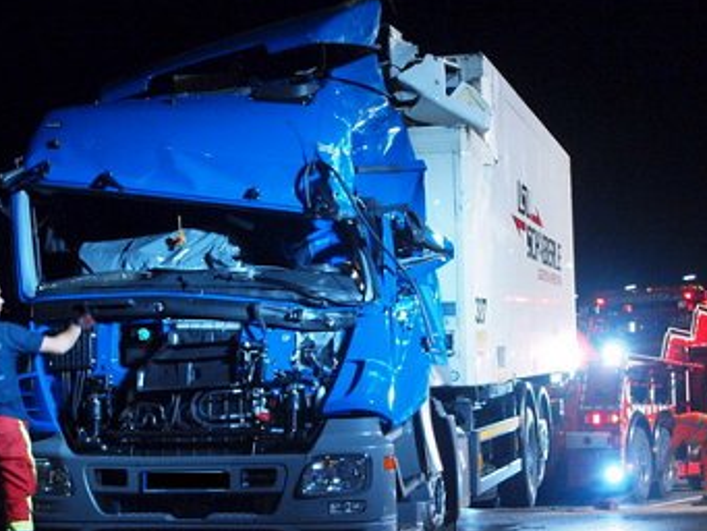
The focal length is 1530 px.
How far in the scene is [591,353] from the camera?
717 inches

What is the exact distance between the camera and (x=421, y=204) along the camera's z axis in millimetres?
11263

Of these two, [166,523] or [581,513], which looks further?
[581,513]

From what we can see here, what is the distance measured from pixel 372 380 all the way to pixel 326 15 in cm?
303

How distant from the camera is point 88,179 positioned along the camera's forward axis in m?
10.6

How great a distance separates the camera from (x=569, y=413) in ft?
57.5

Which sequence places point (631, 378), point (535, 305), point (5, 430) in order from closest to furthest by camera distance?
point (5, 430) < point (535, 305) < point (631, 378)

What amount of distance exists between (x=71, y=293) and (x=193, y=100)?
1673 mm

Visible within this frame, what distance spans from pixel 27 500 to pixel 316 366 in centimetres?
202

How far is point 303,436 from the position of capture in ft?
31.9

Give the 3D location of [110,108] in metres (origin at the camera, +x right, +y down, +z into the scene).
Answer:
(-1.68, -1.08, 10.88)

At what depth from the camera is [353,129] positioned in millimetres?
10853

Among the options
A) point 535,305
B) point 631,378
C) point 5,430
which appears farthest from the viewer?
point 631,378

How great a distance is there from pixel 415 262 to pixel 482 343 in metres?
1.73

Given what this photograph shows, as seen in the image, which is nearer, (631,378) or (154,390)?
(154,390)

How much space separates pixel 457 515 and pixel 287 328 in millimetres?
2572

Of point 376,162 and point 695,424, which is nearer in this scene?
point 376,162

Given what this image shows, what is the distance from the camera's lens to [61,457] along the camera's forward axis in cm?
991

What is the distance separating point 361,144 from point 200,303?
1827 mm

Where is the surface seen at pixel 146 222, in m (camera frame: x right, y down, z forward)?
(-1.44, -0.29, 10.80)

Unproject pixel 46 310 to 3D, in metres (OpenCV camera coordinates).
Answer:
(-2.04, 0.30, 10.30)

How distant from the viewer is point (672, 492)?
21.8m

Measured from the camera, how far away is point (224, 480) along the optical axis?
9.73 metres
